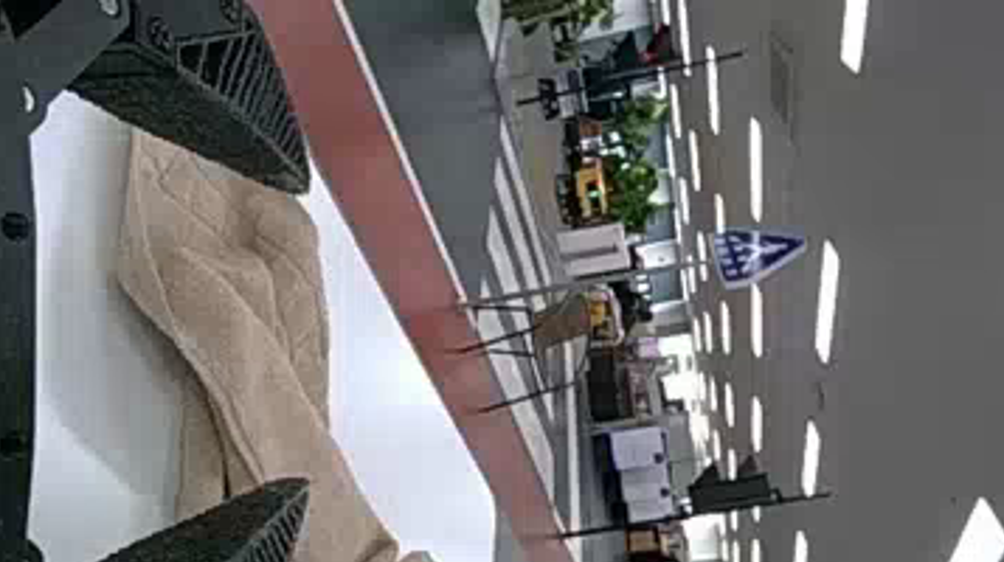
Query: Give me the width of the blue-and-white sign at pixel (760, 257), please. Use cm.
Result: 40
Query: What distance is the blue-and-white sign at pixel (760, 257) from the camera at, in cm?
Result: 330
